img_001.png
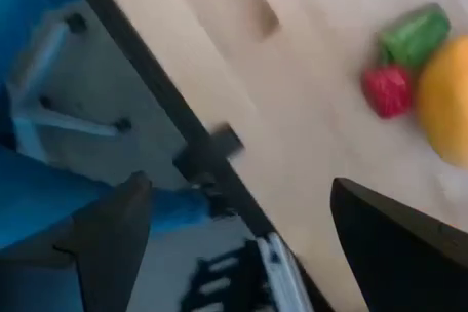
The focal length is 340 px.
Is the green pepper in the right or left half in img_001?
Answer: right
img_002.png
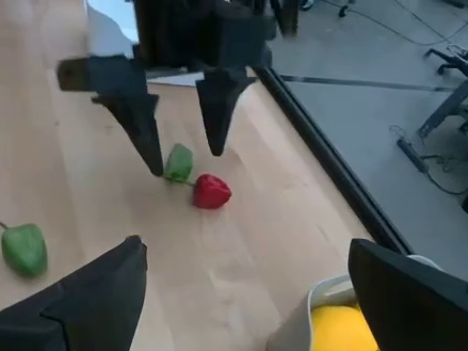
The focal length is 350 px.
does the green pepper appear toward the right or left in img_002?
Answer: left
